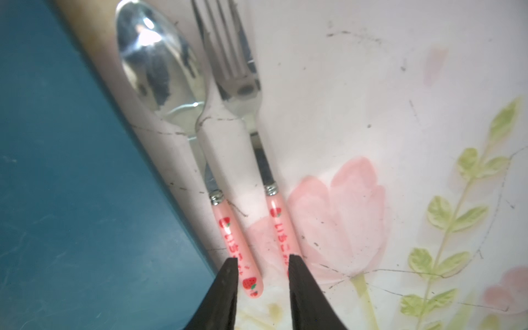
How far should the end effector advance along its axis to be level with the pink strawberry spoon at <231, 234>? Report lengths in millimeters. 25
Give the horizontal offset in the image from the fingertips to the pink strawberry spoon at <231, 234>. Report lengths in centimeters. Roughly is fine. 2 to the left
